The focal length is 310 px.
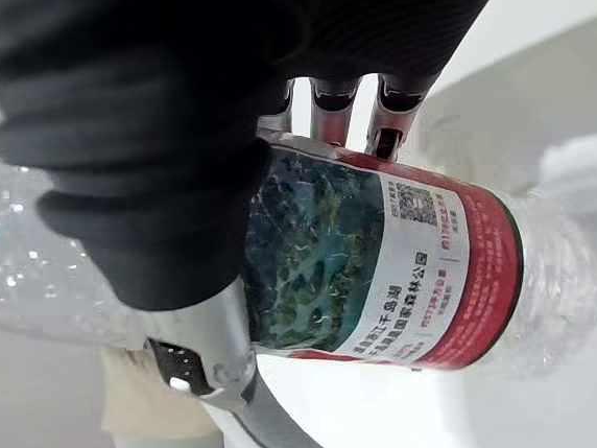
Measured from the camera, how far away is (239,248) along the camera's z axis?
6.1 centimetres

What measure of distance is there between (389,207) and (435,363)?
0.064 metres

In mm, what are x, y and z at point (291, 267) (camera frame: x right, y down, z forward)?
(-2, 11, 81)

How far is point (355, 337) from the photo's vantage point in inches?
3.59

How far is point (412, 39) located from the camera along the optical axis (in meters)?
0.064

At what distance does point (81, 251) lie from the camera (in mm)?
77

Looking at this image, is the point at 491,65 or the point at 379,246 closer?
the point at 379,246

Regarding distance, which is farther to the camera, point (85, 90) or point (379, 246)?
point (379, 246)

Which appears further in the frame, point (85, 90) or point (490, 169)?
point (490, 169)

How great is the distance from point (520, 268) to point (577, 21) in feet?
0.271

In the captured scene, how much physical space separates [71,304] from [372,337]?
0.275ft

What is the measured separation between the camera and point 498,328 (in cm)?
10.8

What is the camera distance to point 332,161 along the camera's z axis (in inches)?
3.86

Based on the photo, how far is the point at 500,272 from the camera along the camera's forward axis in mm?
104

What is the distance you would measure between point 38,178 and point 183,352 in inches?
2.28

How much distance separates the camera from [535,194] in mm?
113

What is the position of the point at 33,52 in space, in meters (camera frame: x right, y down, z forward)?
(-0.030, -0.020, 0.034)

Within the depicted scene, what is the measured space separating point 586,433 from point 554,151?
0.287 ft

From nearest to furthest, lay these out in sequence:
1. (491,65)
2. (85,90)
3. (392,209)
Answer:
(85,90)
(392,209)
(491,65)

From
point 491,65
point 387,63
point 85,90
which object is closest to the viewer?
point 85,90

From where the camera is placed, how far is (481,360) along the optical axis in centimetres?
11.4

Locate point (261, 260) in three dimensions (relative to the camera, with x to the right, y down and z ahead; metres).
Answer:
(-0.010, 0.009, 0.079)

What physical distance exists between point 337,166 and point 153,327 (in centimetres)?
6.7
